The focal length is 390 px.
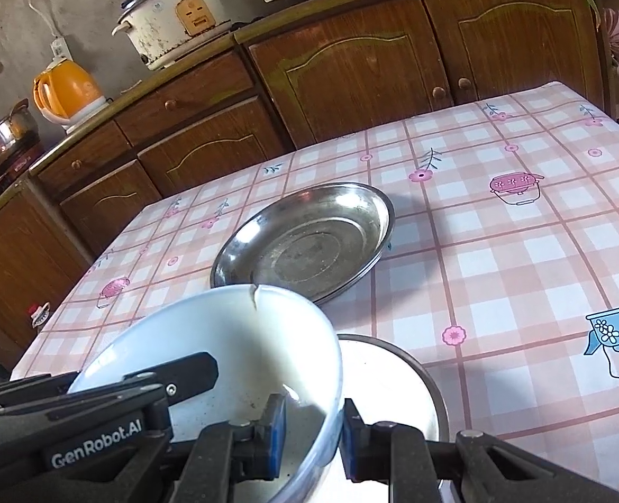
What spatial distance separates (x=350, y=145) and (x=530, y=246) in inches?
14.66

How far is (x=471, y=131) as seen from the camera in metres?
0.527

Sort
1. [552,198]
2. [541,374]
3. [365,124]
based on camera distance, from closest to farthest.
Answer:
[541,374]
[552,198]
[365,124]

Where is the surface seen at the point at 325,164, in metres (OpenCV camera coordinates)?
(0.025, -0.137, 0.605)

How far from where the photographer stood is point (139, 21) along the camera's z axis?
824 mm

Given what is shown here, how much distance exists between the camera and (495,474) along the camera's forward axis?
0.060m

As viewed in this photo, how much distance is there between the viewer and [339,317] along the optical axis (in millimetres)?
348

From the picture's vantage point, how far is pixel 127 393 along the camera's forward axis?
104 mm

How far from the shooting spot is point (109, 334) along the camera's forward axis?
488 millimetres

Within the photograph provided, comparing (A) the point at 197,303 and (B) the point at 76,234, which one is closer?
(A) the point at 197,303

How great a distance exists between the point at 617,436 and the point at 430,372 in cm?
14.6

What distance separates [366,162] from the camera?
1.844ft

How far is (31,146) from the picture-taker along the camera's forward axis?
3.613 feet

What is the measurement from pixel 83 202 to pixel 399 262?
1023mm

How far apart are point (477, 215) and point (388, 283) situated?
0.415 ft

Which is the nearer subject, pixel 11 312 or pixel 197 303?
pixel 197 303

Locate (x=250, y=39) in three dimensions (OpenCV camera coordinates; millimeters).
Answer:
(-118, -445, 728)
